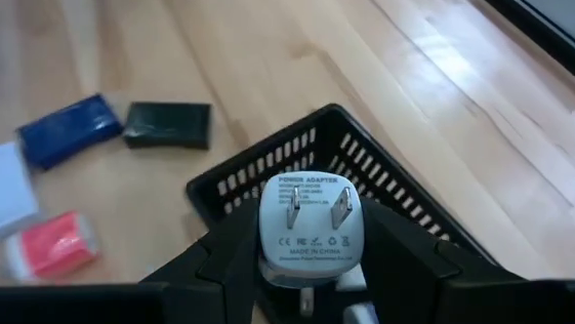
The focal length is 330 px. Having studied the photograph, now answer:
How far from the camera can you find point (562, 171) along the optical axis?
275mm

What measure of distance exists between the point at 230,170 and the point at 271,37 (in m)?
0.189

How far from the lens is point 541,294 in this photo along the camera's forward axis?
0.123ft

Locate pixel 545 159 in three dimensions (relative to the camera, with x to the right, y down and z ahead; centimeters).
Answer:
(21.8, -0.2, 28.0)

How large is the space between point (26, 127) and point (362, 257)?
25.2 cm

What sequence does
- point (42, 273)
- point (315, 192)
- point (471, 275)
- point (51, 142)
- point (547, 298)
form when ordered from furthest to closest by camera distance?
point (51, 142), point (42, 273), point (315, 192), point (471, 275), point (547, 298)

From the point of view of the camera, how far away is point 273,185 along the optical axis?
9.8 centimetres

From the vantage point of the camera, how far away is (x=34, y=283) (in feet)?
0.587

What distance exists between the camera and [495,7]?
391mm

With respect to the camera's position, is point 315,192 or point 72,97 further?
point 72,97

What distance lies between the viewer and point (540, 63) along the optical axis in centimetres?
34.7

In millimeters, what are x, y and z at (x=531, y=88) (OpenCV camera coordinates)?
(238, -72, 325)

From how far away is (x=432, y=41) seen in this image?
349 millimetres

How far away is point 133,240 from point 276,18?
0.253m

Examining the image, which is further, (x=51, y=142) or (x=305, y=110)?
(x=305, y=110)

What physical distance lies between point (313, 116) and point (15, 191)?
0.638 feet

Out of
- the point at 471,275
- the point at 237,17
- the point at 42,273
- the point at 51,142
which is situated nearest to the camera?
the point at 471,275

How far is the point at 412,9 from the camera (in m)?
0.375

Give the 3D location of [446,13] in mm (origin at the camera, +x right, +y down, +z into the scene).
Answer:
(180, -168, 376)

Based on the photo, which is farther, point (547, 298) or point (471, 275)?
point (471, 275)

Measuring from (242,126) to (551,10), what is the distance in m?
0.377

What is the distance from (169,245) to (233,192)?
5.6 centimetres

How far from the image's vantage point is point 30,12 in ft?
1.039
